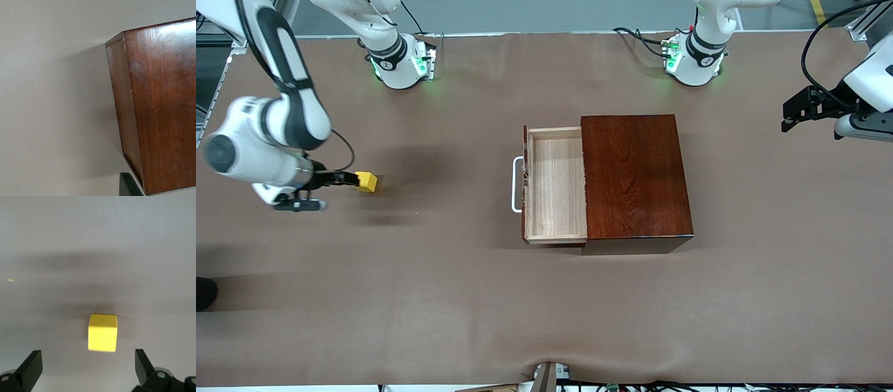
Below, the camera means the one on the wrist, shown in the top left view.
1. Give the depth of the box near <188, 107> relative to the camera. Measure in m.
0.436 m
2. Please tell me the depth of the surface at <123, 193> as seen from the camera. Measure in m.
0.151 m
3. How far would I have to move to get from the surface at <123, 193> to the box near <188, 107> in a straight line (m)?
0.330 m
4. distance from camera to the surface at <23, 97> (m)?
0.599 m
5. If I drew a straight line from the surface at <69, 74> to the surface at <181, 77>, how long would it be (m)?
0.304 m
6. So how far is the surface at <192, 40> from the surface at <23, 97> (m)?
0.448 m
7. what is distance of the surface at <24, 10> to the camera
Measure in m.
0.564 m
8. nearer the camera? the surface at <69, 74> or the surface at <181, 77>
the surface at <181, 77>
